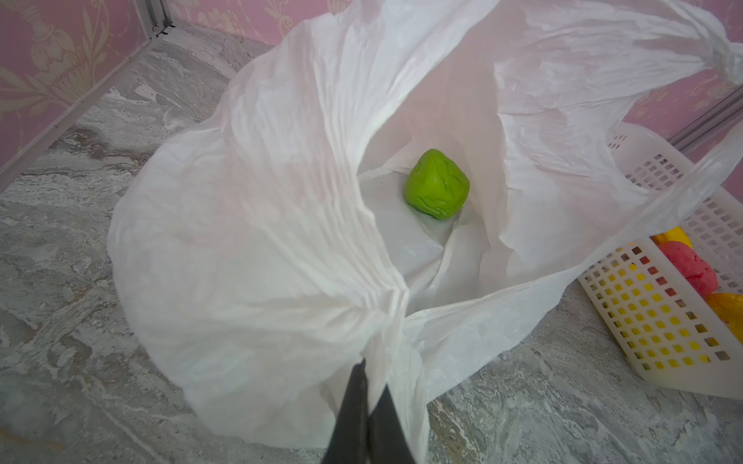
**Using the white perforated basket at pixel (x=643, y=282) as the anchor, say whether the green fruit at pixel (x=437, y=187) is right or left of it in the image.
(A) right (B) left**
B

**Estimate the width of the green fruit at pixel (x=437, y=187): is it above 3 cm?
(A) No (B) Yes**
B

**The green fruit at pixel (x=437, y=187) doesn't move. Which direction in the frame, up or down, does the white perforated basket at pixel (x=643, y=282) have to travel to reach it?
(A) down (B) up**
B

